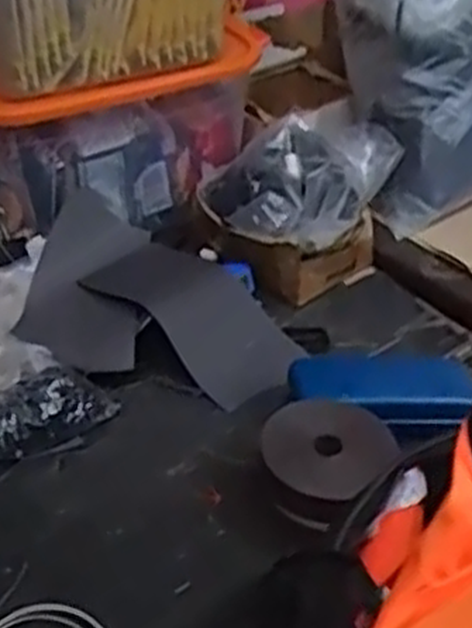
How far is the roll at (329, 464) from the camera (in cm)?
66.1
